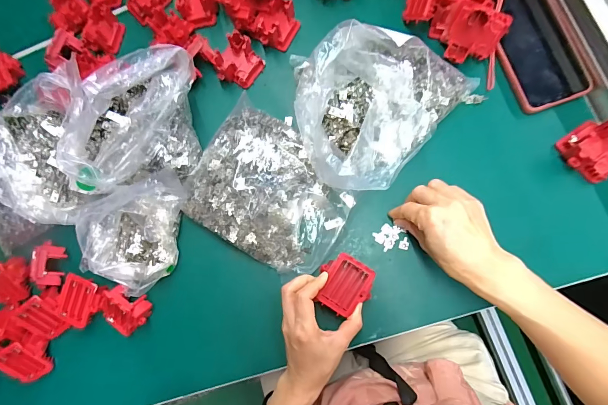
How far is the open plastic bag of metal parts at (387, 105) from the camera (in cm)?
40.8
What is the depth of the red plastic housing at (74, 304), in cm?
45.9
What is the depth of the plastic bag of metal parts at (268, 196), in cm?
43.7
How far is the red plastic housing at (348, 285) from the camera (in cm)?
39.7
